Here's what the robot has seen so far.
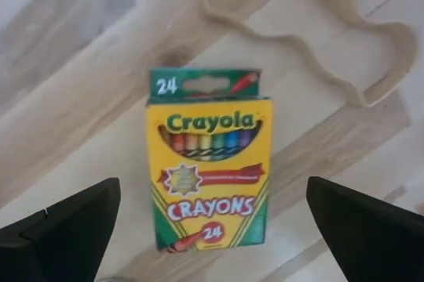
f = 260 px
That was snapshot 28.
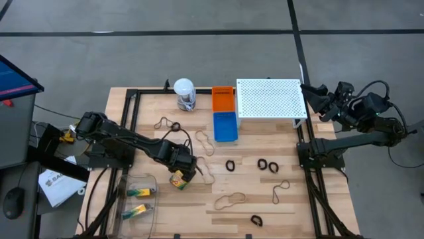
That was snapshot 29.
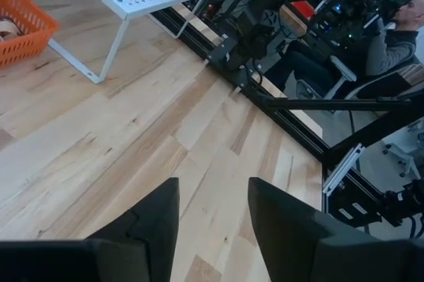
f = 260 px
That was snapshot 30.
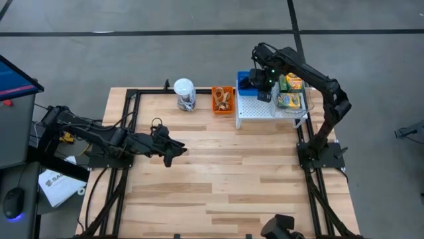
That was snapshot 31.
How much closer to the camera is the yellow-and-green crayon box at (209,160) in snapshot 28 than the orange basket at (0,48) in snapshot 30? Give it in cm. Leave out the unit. 15.4
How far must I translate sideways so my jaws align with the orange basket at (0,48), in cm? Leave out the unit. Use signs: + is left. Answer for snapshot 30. +24.1
